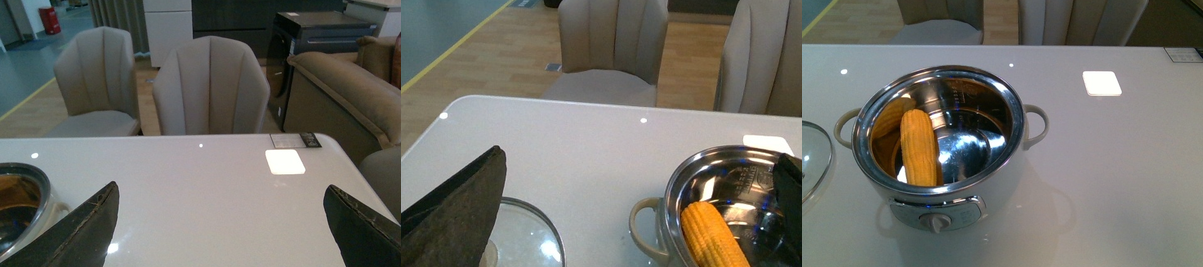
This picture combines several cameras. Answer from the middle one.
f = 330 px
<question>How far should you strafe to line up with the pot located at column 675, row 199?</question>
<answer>The side-to-side move that centers the gripper on the pot located at column 675, row 199 is 69mm right.</answer>
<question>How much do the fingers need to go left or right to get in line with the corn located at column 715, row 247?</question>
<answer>Laterally, the corn located at column 715, row 247 lies away from the gripper tips by 104mm right.</answer>
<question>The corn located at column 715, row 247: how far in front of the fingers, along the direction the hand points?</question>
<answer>Measured along the approach axis, the fingertips are short of the corn located at column 715, row 247 by 134mm.</answer>
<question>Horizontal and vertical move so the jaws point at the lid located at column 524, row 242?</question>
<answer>For the TCP to aim directly at the lid located at column 524, row 242, the required in-plane correction is 126mm left and 338mm down.</answer>
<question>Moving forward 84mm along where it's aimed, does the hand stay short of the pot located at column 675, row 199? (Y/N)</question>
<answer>Y.</answer>
